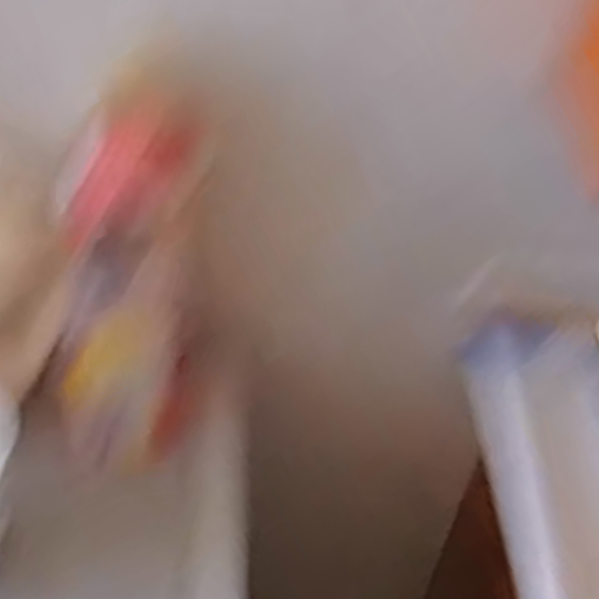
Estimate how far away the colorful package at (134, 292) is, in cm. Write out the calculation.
Opposite edges: (132, 72), (124, 469)
Actual span ≈ 25.2 cm
Span in pixels = √((132 - 124)² + (469 - 72)²) = 397 px
Focal length ≈ 1000 px
Depth = focal length · actual span / span in pixels = 1000 · 25.2 / 397 = 63.5 cm
